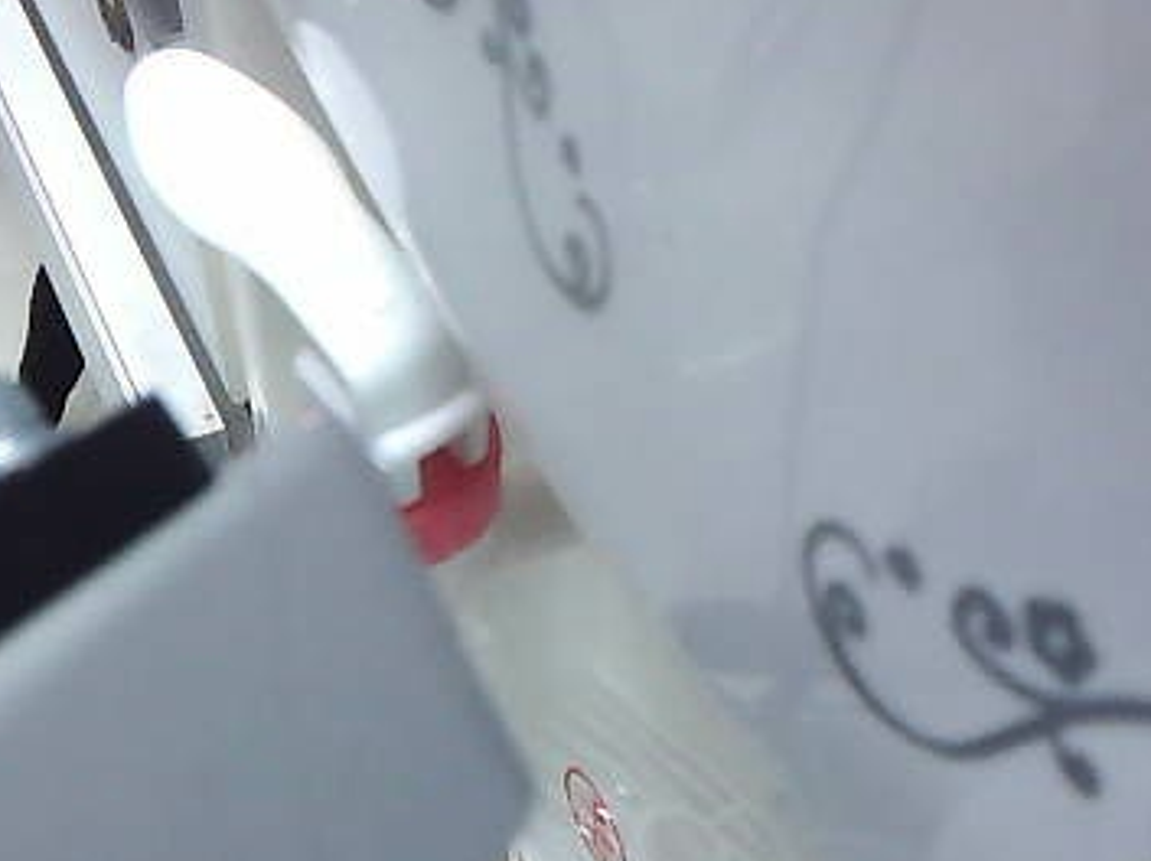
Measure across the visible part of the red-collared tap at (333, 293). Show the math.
Actual size ≈ 6.5 cm
Opposite edges: (156, 52), (494, 512)
Size in the image = √((494 − 156)² + (512 − 52)²) = 571 px
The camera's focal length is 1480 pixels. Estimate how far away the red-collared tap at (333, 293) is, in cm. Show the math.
Distance = focal length × actual size ÷ size in the image = 1480 × 6.5 ÷ 571 = 16.8 cm
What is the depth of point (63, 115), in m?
0.55
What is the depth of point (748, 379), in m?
0.09
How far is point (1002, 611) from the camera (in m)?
0.07
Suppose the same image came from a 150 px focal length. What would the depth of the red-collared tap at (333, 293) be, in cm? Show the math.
Distance = focal length × actual size ÷ size in the image = 150 × 6.5 ÷ 571 = 1.7 cm
